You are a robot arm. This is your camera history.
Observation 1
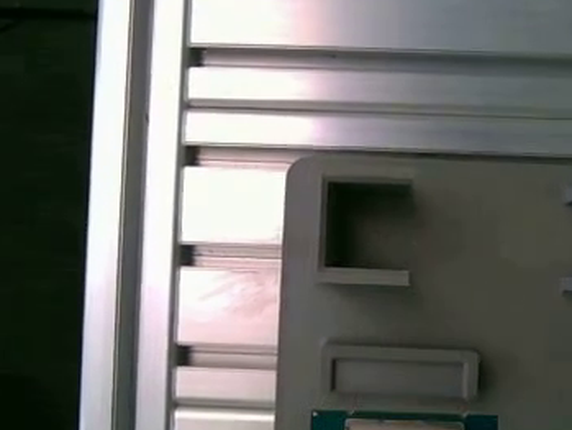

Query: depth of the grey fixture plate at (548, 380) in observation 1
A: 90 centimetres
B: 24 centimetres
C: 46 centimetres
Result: B
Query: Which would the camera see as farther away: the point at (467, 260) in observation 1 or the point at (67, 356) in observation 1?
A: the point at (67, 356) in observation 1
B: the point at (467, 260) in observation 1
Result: A
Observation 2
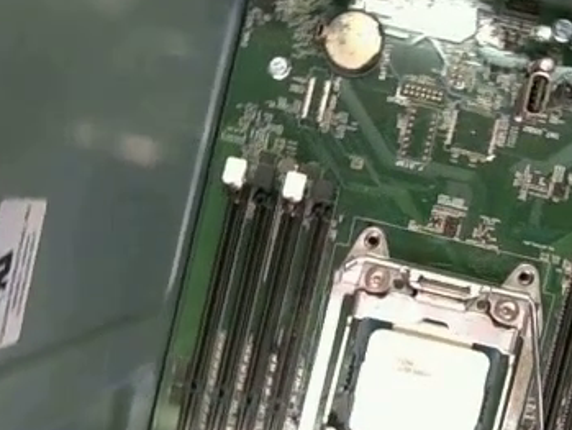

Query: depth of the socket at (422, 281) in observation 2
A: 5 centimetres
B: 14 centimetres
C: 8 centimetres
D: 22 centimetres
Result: D
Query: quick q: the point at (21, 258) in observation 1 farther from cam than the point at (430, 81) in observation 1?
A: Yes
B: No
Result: A
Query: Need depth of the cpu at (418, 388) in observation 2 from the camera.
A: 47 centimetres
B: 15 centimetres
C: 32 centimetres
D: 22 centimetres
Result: D
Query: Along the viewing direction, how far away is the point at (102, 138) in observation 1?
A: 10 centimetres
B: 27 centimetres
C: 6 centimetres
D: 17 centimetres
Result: B
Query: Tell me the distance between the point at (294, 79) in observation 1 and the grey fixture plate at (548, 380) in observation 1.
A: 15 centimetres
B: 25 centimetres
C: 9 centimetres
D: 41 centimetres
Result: A
